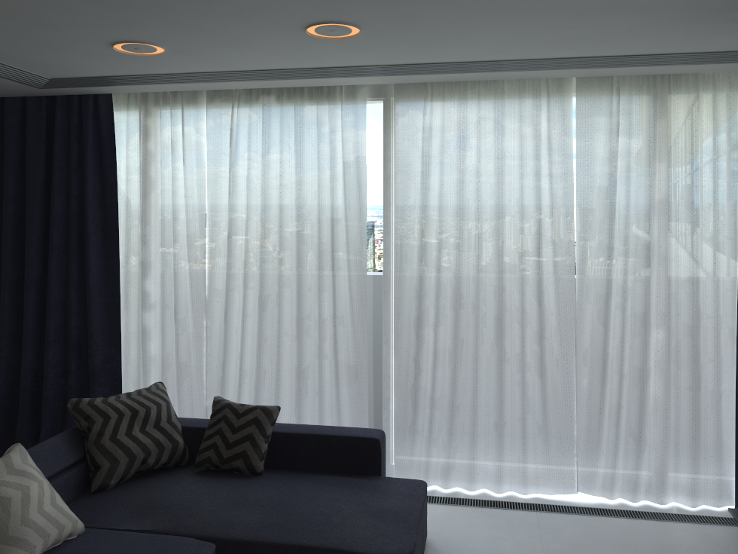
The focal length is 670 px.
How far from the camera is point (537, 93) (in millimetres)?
3975

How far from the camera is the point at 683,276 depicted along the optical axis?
398 cm

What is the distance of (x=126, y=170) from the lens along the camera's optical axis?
179 inches

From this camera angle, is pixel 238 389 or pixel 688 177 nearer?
pixel 688 177

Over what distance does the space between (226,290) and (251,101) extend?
4.17ft

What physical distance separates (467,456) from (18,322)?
3233mm

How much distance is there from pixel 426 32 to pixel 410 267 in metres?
1.68

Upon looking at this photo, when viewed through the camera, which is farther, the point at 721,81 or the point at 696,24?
the point at 721,81

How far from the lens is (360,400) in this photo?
174 inches

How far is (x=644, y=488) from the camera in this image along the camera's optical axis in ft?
13.5

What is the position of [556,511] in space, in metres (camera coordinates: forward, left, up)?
(4.10, -1.12, -1.38)

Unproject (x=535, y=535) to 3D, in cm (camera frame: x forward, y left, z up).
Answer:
(372, -90, -138)

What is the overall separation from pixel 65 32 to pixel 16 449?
1874 mm

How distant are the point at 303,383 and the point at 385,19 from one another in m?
2.50

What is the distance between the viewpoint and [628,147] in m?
3.94

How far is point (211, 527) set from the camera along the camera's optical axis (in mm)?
3086

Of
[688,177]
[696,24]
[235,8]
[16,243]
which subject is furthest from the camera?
[16,243]

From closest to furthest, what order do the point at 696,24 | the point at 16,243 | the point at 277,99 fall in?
the point at 696,24 → the point at 277,99 → the point at 16,243

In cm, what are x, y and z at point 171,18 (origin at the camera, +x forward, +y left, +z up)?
(275, 85, 110)

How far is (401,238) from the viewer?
4218mm

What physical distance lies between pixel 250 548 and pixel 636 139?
3.08 meters

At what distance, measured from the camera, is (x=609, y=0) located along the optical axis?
8.29 ft

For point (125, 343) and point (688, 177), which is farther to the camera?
point (125, 343)
